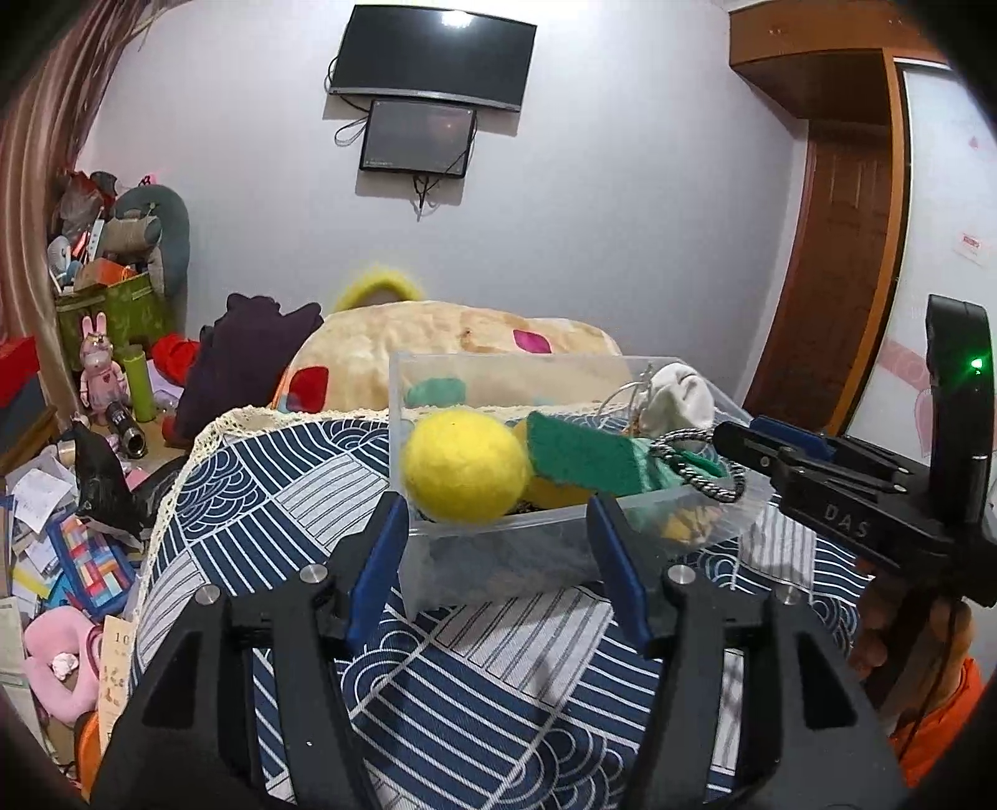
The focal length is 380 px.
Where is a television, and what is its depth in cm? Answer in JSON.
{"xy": [413, 136], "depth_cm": 109.7}
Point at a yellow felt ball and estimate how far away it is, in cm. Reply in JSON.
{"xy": [465, 468], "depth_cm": 12.4}
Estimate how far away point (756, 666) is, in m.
0.051
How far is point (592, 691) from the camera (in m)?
0.141
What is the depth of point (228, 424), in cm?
28.4
